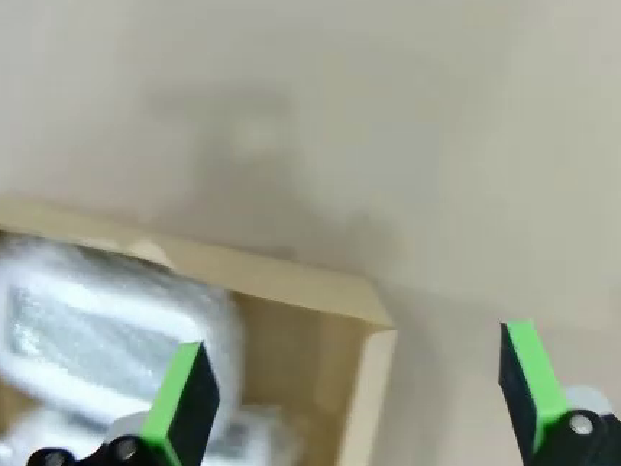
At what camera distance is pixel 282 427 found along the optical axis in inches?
13.18

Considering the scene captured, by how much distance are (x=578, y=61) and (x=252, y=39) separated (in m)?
0.214

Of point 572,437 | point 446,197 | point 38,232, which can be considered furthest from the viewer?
point 446,197

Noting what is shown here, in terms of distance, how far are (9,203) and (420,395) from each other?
0.967 ft

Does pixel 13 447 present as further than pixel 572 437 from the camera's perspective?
Yes

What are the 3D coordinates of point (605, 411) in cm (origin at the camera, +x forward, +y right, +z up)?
(9.7, 6.3, -4.0)

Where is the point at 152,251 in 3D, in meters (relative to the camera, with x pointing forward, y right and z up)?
(0.240, -0.074, -0.009)

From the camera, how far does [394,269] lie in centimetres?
32.7

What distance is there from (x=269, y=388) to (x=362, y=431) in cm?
10.0

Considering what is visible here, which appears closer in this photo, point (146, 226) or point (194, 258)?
point (194, 258)

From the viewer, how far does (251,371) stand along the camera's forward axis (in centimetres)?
33.2

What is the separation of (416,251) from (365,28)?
0.463ft

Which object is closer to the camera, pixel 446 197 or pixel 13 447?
pixel 13 447

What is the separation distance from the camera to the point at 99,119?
0.299 meters

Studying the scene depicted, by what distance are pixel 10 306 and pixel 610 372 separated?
413 millimetres

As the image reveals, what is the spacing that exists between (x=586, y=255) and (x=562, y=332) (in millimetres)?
58

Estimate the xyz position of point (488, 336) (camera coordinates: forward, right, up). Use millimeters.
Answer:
(340, 120, -72)

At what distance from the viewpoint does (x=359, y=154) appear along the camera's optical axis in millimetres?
312

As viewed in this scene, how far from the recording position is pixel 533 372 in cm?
11.1

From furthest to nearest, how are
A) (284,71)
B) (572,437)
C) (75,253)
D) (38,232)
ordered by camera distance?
(284,71) > (75,253) > (38,232) > (572,437)

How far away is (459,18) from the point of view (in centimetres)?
29.8

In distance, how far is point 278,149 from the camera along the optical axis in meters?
0.309

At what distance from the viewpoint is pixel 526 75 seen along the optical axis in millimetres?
307
